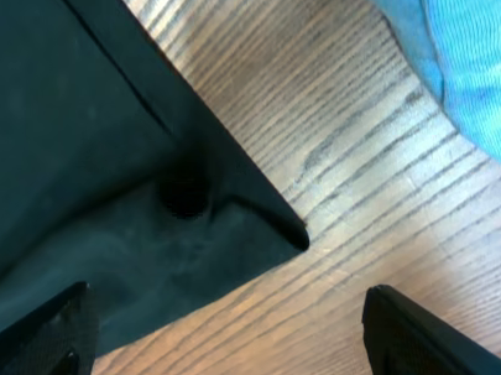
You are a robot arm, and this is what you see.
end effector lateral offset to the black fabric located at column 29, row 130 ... Left: 8.4 centimetres
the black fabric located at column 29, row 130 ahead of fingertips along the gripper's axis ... 8.3 centimetres
